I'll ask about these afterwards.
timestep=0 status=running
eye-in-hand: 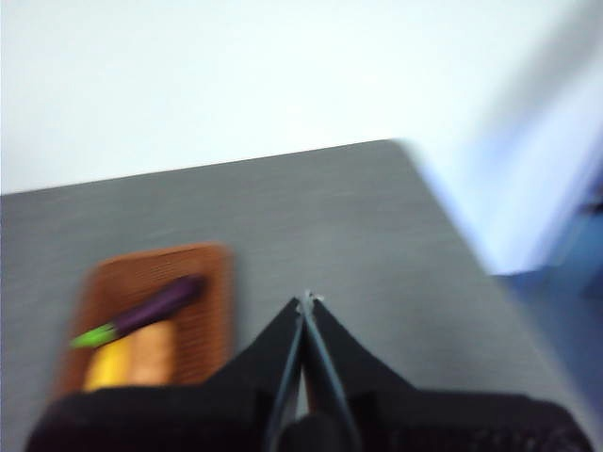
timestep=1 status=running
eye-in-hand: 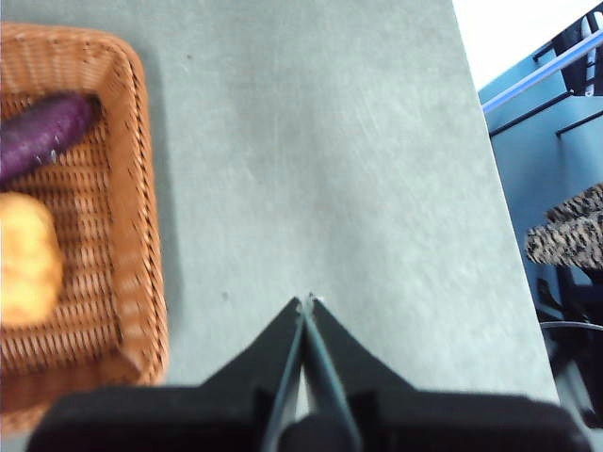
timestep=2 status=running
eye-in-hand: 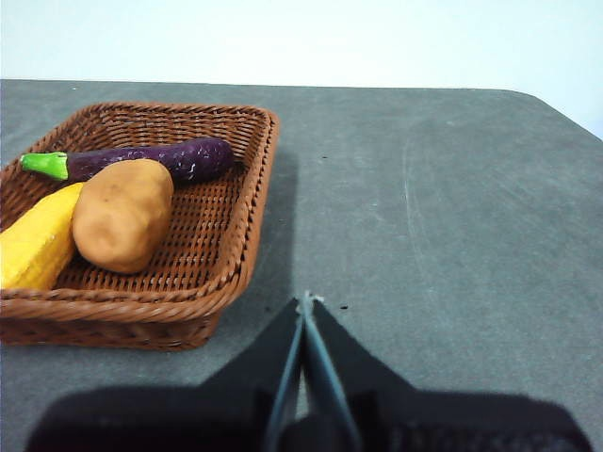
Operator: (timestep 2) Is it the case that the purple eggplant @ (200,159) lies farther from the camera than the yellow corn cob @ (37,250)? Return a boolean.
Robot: true
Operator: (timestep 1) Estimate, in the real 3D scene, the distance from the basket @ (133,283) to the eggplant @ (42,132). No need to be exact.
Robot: 135 mm
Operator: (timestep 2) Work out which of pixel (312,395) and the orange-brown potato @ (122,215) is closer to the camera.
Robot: pixel (312,395)
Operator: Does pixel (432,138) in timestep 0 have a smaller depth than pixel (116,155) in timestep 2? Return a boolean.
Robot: false
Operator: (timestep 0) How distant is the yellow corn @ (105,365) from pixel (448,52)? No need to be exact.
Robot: 800 mm
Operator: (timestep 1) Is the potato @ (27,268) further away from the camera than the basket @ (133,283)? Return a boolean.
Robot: false
